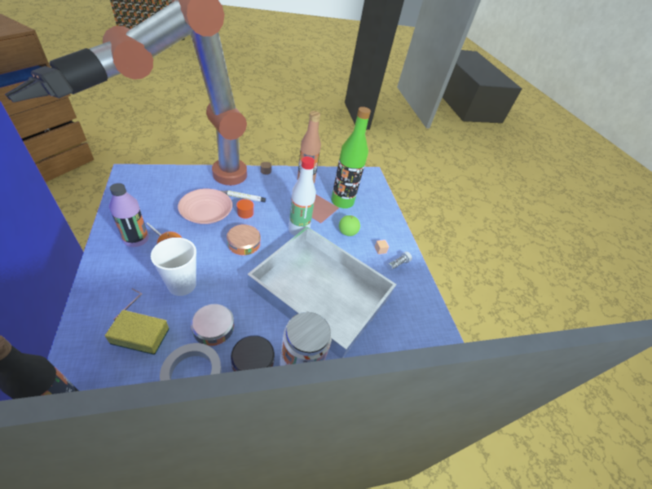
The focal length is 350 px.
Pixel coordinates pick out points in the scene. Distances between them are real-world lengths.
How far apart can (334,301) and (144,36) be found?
2.334 feet

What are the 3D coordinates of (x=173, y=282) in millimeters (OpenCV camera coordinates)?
(-323, 80, 735)

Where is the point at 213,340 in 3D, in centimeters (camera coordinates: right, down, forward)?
(-22.5, 19.2, 69.7)

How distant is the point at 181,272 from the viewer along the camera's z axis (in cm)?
71.4

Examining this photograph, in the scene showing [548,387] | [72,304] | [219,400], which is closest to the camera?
[219,400]

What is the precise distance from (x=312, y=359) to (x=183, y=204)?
1.945ft

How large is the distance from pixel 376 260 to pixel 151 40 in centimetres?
72.9

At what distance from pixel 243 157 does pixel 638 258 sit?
2.547 metres

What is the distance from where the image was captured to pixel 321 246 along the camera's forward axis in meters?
0.925

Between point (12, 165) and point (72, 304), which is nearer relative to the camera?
point (72, 304)

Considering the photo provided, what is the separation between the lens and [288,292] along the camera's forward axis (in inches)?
32.69

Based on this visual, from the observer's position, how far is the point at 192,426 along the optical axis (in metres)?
0.339

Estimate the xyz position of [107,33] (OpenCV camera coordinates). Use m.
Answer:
(-0.474, -0.458, 0.753)

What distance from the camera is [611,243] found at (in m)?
2.209

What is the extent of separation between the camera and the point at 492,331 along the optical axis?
1.619 m

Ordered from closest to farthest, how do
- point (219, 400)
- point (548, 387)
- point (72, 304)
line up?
point (219, 400)
point (548, 387)
point (72, 304)

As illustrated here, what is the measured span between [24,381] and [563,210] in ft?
9.242

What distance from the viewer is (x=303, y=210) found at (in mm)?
892

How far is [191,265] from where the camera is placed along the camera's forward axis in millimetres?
727

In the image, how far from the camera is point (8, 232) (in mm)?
886

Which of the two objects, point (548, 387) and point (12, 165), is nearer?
point (548, 387)

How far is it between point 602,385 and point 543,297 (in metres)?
0.455
